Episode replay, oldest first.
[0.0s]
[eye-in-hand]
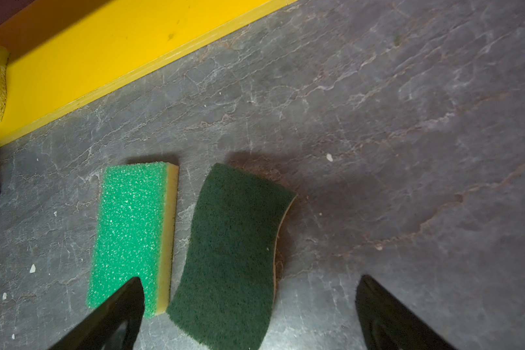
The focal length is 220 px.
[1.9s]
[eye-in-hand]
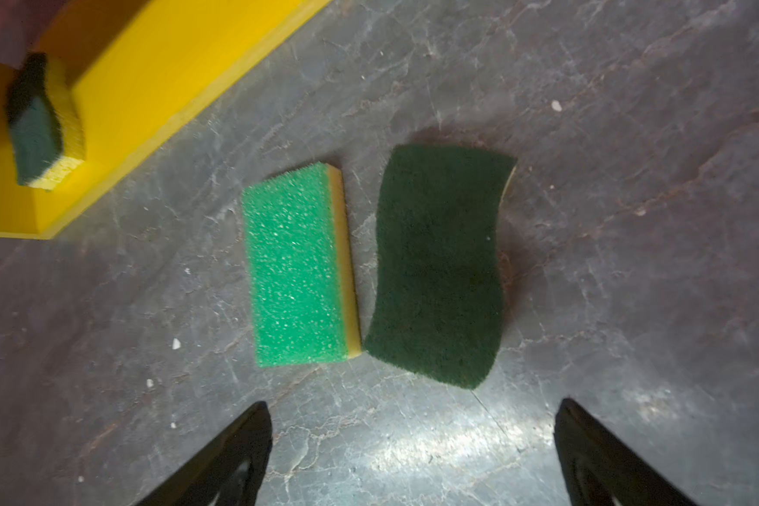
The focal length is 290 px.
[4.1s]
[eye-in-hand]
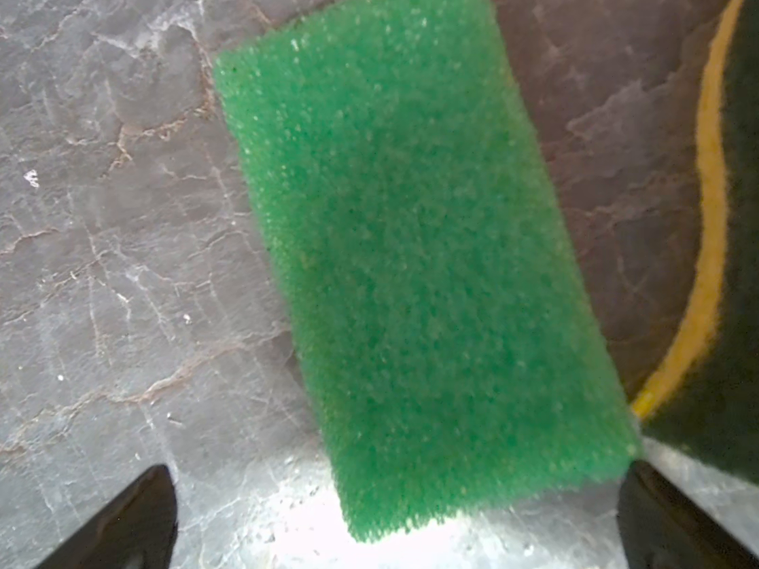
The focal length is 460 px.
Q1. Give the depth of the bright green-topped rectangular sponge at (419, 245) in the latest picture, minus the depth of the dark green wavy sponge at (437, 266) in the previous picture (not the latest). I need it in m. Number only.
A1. -0.044

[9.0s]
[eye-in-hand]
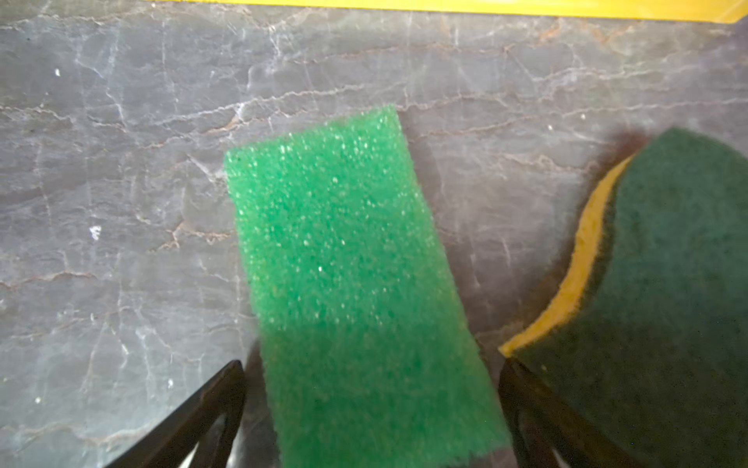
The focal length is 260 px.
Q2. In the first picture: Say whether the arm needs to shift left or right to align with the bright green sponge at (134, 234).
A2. left

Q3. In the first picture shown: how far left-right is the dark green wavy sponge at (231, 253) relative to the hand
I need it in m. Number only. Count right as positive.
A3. -0.008

